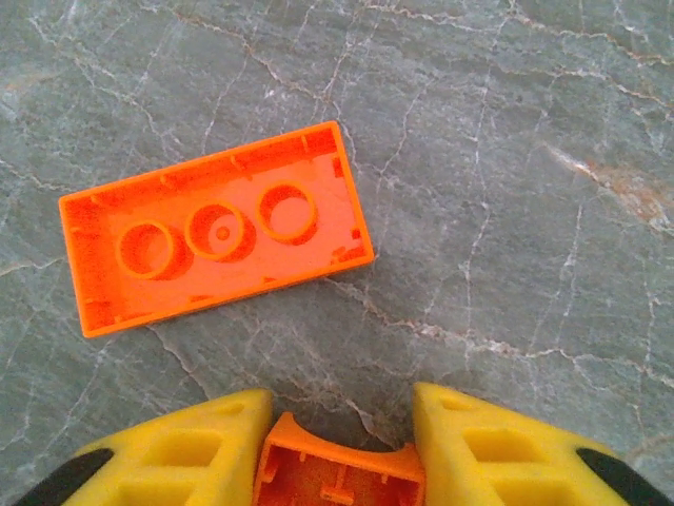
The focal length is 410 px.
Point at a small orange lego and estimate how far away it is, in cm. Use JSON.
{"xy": [337, 468], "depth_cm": 8.6}
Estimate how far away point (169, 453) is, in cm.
7.2
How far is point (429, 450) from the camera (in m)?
0.080
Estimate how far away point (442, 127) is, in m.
0.103
